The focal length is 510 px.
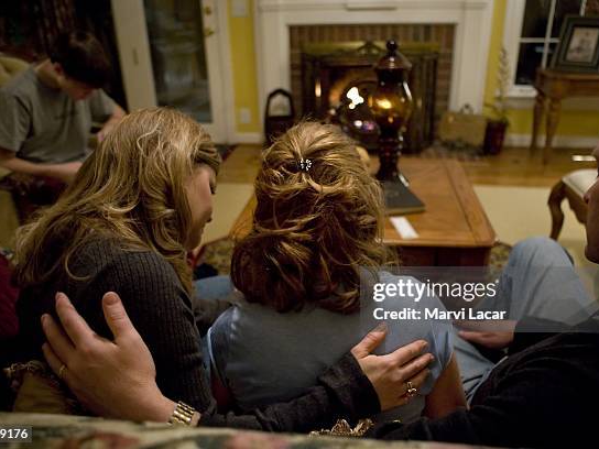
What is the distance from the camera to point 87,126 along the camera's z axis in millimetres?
2340

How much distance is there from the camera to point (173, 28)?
4.02m

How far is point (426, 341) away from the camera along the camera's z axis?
2.72 feet

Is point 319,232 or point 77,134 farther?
point 77,134

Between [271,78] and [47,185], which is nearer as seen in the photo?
[47,185]

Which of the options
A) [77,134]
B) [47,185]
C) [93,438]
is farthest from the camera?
[77,134]

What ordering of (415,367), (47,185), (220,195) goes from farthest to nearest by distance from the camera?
(220,195)
(47,185)
(415,367)

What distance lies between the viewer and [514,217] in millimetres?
2779

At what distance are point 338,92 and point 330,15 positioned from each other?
1.77 feet

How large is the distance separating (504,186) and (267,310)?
2753 millimetres

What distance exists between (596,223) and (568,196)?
179 centimetres

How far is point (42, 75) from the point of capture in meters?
2.04

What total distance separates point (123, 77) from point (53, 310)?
3.59 metres

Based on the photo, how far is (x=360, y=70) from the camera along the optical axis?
3762 millimetres

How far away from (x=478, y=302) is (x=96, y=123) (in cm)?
208

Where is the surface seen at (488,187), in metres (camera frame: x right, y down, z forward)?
(1.17, -0.23, 3.19)

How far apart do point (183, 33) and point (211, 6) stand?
0.38 m

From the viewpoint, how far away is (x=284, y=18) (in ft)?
12.2

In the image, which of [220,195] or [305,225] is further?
[220,195]

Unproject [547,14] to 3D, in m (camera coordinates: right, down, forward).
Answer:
(1.76, -1.48, 3.63)

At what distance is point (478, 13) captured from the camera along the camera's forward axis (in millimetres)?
3543

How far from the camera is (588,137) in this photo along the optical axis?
3779 mm

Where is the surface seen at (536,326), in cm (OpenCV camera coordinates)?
(49, 21, 106)
